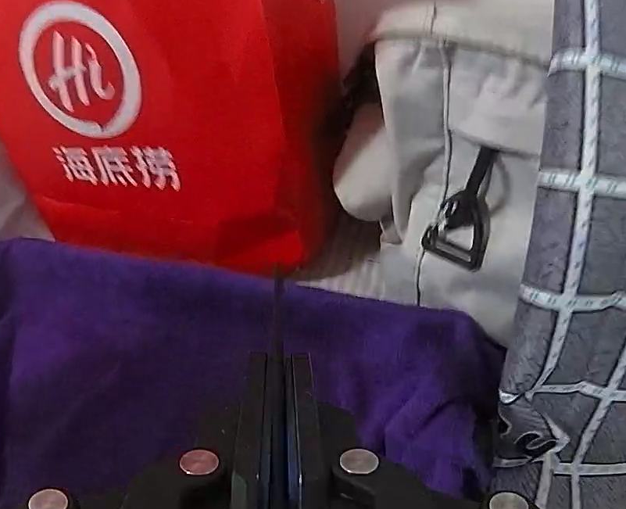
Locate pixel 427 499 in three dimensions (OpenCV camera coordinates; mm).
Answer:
(19, 39, 68)

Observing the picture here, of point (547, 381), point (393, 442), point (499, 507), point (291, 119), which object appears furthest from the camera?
point (291, 119)

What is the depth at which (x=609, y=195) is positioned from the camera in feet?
0.47

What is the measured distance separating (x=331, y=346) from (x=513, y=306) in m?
0.10

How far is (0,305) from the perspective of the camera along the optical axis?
297mm

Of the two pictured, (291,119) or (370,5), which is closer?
(291,119)

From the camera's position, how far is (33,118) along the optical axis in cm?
26.2

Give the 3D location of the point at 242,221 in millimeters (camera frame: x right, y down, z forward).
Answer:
(-41, -19, 278)

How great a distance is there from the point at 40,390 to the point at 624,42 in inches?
13.70

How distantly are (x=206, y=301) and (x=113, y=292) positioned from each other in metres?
0.07

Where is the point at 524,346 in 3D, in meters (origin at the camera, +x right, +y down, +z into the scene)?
(0.082, 0.035, 0.171)

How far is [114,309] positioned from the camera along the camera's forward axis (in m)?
0.29

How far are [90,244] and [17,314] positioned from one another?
3.10 inches

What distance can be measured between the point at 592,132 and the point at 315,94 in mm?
161

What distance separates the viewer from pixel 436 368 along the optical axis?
0.23 meters

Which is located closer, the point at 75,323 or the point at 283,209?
the point at 283,209

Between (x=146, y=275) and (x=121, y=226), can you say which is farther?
(x=121, y=226)

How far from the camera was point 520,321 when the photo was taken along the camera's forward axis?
0.17m

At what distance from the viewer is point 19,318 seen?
0.30 meters

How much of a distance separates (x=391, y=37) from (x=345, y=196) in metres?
0.10

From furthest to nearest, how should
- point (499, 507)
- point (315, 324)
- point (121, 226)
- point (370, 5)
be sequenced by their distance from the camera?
point (121, 226) > point (370, 5) > point (315, 324) > point (499, 507)

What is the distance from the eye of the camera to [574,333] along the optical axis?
0.531ft

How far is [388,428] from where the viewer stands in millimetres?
222
